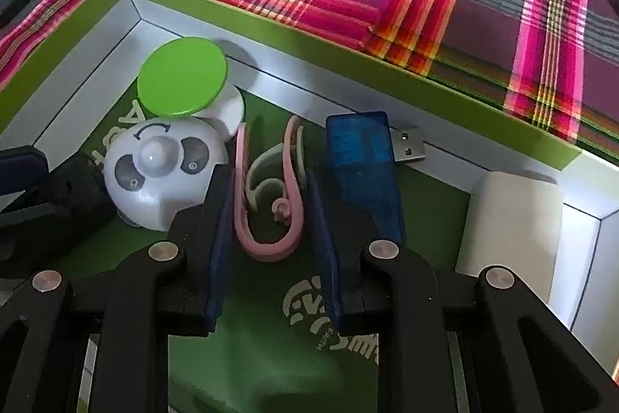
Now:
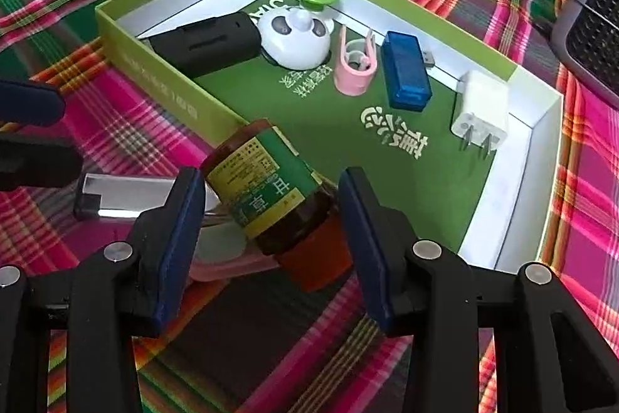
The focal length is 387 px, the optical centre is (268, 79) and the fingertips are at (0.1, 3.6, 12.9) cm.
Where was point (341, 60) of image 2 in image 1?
[238, 214]
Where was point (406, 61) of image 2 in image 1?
[362, 174]
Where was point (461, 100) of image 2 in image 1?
[474, 213]
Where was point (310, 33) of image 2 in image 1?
[178, 174]
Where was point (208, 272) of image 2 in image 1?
out of view
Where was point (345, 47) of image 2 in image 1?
[246, 180]
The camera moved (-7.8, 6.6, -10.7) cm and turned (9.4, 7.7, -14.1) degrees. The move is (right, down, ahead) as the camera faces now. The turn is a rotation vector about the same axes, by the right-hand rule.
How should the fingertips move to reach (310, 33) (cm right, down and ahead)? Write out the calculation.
In image 1: (178, 174)
Lens distortion: small
Without the rotation = (178, 174) rotated by (-9.4, -7.7, 14.1) degrees = (84, 216)
Disparity in x = 84 - 310 = -226 px
Pixels from centre = 84 - 268 = -184 px
Depth = (focal length * move right - pixels from centre * move ahead) / disparity = (387 * (-7.8) - (-184) * (-10.7)) / (-226) = (-3018.6 - 1968.8) / (-226) = -4987.4 / (-226) = 22.1 cm
Right of the camera = (x - centre x) * depth / focal length = (310 - 268) * 22.1 / 387 = 2.4 cm
Down from the camera = (y - centre y) * depth / focal length = (33 - 79) * 22.1 / 387 = -2.6 cm
From the fingertips = (right, down, depth) - fingertips = (2.4, -2.6, 22.1) - (0.1, 3.6, 12.9) = (2.3, -6.2, 9.2) cm
Between the fingers? no
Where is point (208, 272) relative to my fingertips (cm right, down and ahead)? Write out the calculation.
In image 1: out of view, so can't triangulate
Depth ≈ 12.5 cm
Right of the camera ≈ -2.1 cm
Down from the camera ≈ 6.9 cm
From the fingertips = (right, down, depth) - fingertips = (-2.1, 6.9, 12.5) - (0.1, 3.6, 12.9) = (-2.2, 3.3, -0.4) cm
Between the fingers? no
